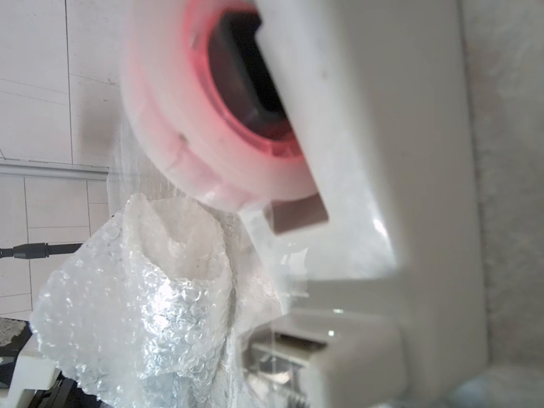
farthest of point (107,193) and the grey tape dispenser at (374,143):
point (107,193)
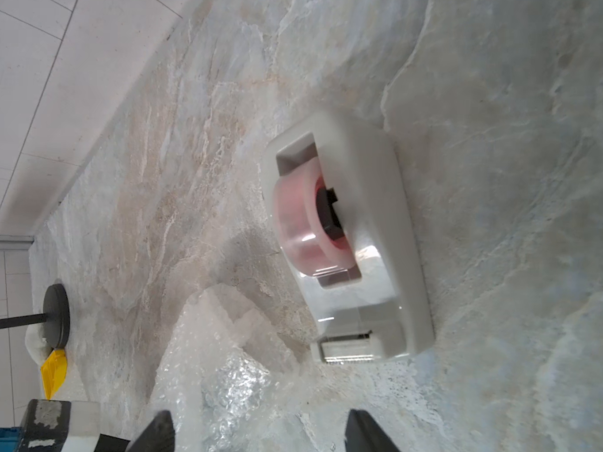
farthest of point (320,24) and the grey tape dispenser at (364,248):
point (320,24)
